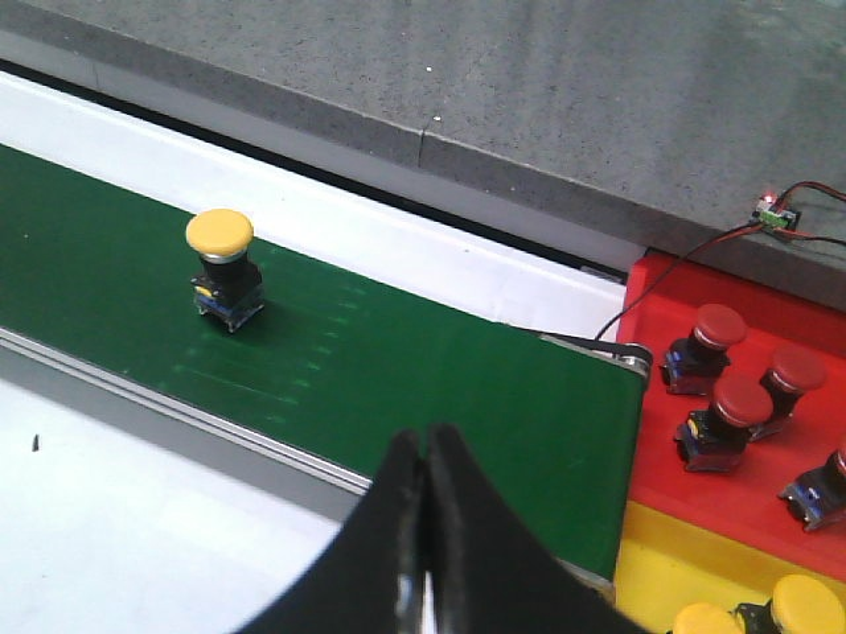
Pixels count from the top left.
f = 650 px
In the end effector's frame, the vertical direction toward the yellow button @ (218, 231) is down.
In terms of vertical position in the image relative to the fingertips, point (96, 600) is further down.
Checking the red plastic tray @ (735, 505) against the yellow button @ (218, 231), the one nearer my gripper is the yellow button.
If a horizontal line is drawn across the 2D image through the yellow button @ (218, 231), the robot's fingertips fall below it.
